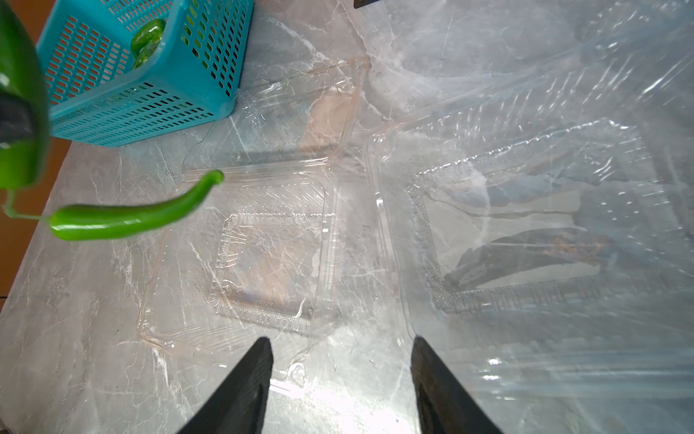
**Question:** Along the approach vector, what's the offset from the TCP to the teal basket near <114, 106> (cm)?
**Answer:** Close to 22 cm.

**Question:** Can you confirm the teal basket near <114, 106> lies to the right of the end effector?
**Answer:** No.

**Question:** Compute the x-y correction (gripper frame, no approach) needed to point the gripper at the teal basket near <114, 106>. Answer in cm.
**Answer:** Shift 25 cm to the left and 7 cm up.

